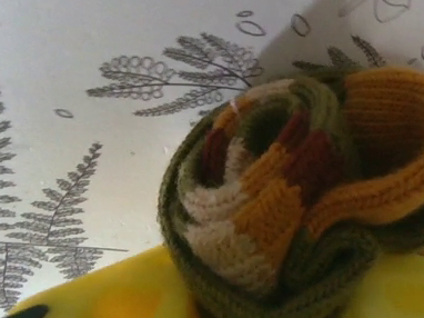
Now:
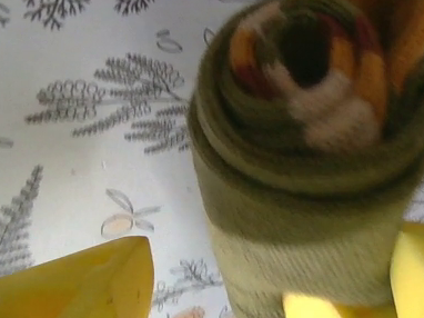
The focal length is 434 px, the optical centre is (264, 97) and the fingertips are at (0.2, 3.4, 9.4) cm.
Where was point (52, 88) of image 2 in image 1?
[118, 62]
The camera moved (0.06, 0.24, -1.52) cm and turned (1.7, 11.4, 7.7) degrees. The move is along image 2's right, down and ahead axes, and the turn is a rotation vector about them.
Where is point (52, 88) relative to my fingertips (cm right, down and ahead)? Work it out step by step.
In image 1: (118, 62)
Lens distortion: small
Corrected for the turn = (118, 62) rotated by (-1.7, -11.4, -7.7) degrees = (11, 100)
Shift in x = 11 - 52 = -41 px
Pixels from centre = 11 - 264 = -253 px
Depth = (focal length · move right - pixels from centre · move ahead) / shift = (434 · 0.06 - (-253) · (-1.52)) / (-41) = (26.04 - 384.56) / (-41) = -358.52 / (-41) = 8.7 cm
Right of the camera = (x - centre x) · depth / focal length = (52 - 264) · 8.7 / 434 = -4.2 cm
Down from the camera = (y - centre y) · depth / focal length = (88 - 97) · 8.7 / 434 = -0.2 cm
From the fingertips = (right, down, depth) - fingertips = (-4.2, -0.2, 8.7) - (0.2, 3.4, 9.4) = (-4.4, -3.6, -0.7) cm
Is that point where the fingertips would close? no
